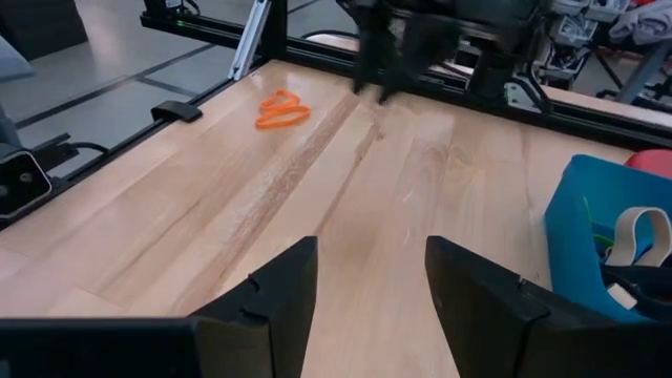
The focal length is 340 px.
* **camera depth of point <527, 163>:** 42.9 centimeters.
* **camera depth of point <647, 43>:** 156.6 centimeters.
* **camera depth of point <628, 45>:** 159.9 centimeters.
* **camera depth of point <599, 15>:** 155.2 centimeters.
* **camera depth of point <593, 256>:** 22.9 centimeters.
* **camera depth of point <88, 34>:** 272.8 centimeters.
